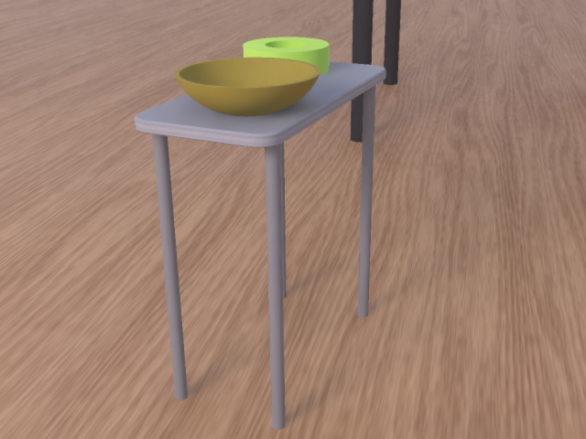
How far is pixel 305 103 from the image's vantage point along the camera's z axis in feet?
1.565

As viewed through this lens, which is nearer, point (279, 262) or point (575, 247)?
point (279, 262)

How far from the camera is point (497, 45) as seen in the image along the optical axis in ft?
5.998

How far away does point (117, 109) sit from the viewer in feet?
4.275

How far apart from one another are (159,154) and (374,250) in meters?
0.351

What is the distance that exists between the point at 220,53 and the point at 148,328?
1.234 m

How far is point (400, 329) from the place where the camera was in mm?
627

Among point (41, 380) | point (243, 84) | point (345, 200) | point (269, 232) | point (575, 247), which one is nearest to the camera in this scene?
point (269, 232)

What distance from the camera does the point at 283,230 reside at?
65.3 cm

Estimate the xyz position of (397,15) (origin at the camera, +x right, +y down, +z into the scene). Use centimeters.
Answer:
(19.5, -38.0, 140.1)

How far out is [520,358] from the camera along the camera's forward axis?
23.10 inches

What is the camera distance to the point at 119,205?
891mm

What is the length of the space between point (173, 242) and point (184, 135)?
88mm

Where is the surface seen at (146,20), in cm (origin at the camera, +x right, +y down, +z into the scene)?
(-44.0, -60.0, 226.9)

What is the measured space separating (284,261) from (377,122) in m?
0.597

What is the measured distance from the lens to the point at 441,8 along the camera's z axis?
244.3 centimetres

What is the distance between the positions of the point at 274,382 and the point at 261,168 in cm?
54.1

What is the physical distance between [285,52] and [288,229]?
0.312 m

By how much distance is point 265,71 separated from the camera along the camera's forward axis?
0.496m

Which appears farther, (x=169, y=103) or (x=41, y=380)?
(x=41, y=380)

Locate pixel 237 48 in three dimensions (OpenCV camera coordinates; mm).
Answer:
(-135, -417, 1831)

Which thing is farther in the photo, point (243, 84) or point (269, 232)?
point (243, 84)

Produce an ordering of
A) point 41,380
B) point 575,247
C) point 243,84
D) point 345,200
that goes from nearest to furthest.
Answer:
point 243,84, point 41,380, point 575,247, point 345,200
